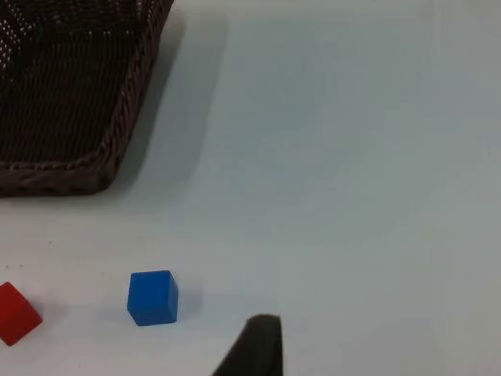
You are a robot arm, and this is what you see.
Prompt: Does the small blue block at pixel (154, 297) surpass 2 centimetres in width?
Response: yes

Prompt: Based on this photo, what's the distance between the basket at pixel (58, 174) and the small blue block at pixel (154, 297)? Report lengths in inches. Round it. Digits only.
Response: 6

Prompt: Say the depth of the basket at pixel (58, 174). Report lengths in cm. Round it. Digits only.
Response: 48

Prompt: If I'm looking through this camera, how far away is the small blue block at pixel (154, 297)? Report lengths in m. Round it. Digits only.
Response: 0.42

